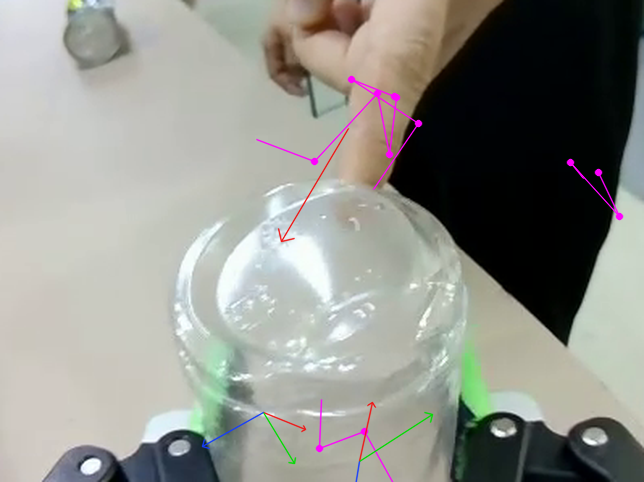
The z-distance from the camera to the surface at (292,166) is 32.5 centimeters.
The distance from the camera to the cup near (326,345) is 10.0 centimeters.
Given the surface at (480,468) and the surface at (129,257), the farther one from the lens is the surface at (129,257).
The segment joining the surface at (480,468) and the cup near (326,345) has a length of 3.4 centimeters.
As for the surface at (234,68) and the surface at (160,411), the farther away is the surface at (234,68).
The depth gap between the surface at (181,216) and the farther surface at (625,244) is 108.8 centimeters.
